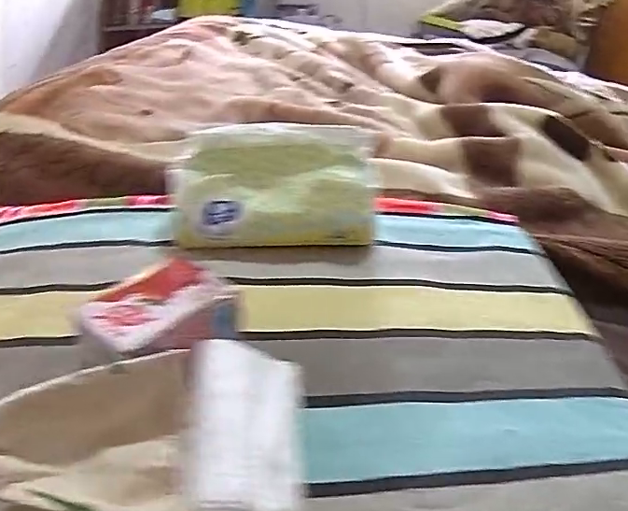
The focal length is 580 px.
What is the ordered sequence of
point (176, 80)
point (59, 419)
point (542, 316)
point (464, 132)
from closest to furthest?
point (59, 419) < point (542, 316) < point (464, 132) < point (176, 80)

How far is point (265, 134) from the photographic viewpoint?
0.392 meters

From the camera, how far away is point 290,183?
1.253 feet

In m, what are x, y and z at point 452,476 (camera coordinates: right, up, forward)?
(0.056, -0.092, 0.222)

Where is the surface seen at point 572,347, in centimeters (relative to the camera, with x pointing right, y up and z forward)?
(14.9, -5.1, 30.6)

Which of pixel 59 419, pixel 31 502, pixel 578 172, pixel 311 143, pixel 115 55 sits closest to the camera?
pixel 31 502

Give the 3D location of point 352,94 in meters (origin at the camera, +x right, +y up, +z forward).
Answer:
(0.053, 0.275, 0.959)

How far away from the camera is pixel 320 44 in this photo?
1356mm

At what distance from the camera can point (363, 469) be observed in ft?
0.740

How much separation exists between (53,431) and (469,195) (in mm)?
490

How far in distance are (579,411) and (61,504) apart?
0.242m

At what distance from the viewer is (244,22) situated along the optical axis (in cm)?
160.9

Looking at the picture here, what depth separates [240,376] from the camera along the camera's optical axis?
0.241 meters

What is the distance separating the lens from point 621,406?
0.860 feet

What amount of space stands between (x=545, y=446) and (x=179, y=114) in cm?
68.2

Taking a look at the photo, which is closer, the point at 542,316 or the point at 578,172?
the point at 542,316

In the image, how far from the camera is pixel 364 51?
49.25 inches

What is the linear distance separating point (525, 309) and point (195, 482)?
232mm

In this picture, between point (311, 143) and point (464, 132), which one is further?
point (464, 132)

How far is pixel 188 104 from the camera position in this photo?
2.705 ft

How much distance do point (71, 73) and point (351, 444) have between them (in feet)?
2.742

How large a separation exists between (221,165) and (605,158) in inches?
21.55

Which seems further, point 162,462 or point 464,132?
point 464,132
